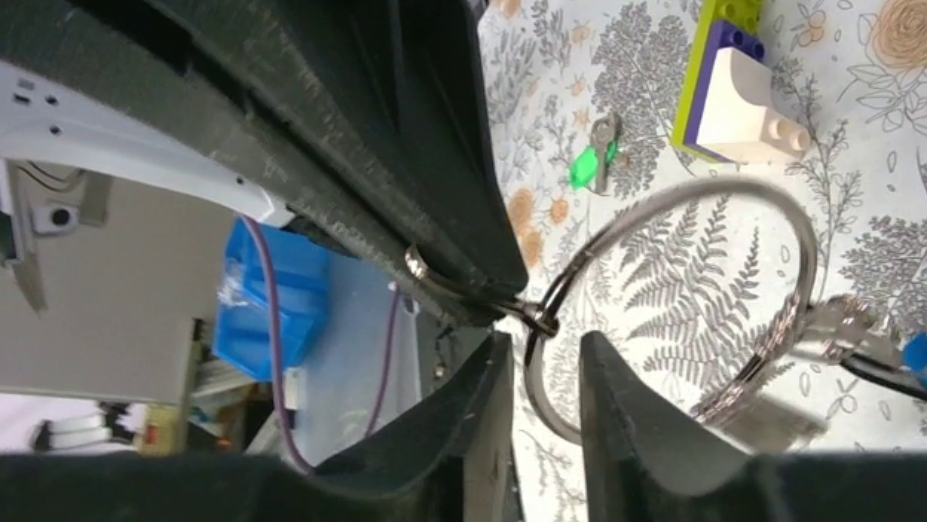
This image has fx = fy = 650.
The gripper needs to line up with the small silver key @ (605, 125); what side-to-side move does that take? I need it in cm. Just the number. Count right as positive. 3.8
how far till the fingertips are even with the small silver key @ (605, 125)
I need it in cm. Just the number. 26.3
